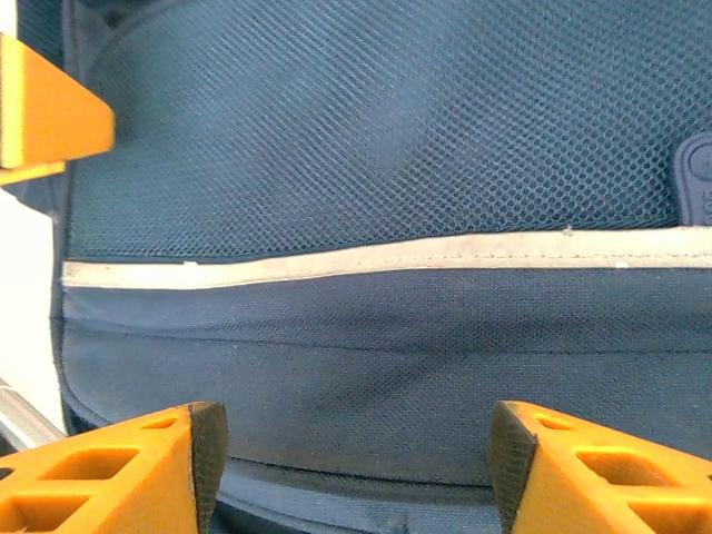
The distance separating the surface at (105, 478) and the surface at (47, 241) is roughly 259 mm.
Looking at the surface at (209, 450) and the surface at (47, 241), the camera sits closer to the surface at (209, 450).
In camera coordinates, the surface at (625, 453) has a depth of 70 mm.
The surface at (30, 145) appears at a camera distance of 124 mm.
For the surface at (37, 68) versus the surface at (508, 433), the deeper object is the surface at (37, 68).
The real-world distance between the surface at (30, 145) and the surface at (508, 433) is approximately 145 mm.
In this image, the depth of the surface at (105, 478) is roughly 73 mm.
